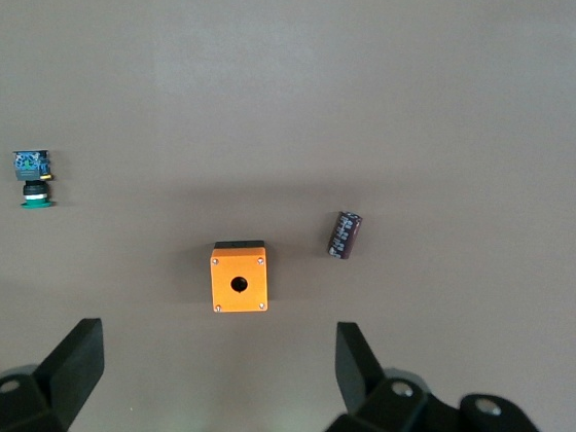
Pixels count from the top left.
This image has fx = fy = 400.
In gripper-forward terms, how far away is the orange box seen at (239, 262) from the tips? Reply in plain English. For the fingertips to be even with the orange box seen at (239, 262), the arm must advance 34.5 centimetres.
Does the extended centerline of the gripper come within 4 centimetres of the orange box seen at (239, 262)? no
